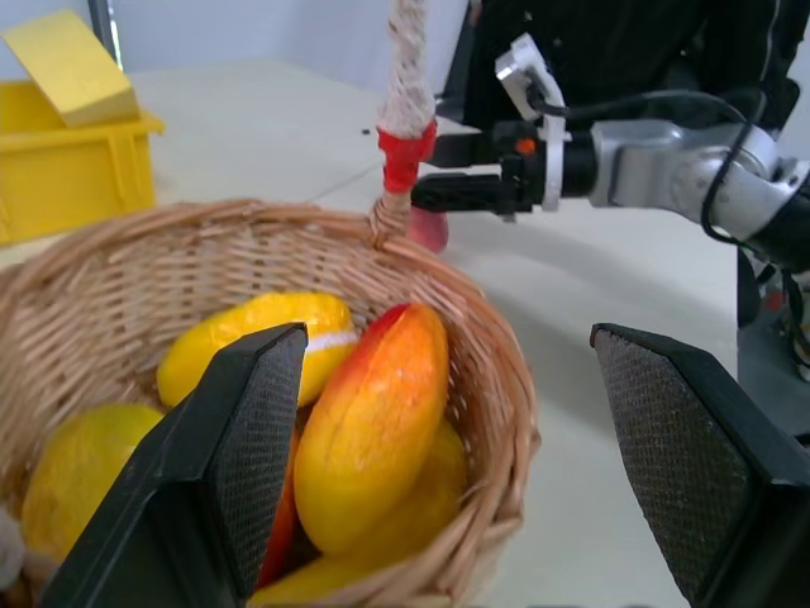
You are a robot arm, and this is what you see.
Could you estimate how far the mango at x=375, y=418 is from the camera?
18.7 cm

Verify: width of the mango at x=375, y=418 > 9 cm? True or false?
false

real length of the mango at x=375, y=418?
10.9 cm

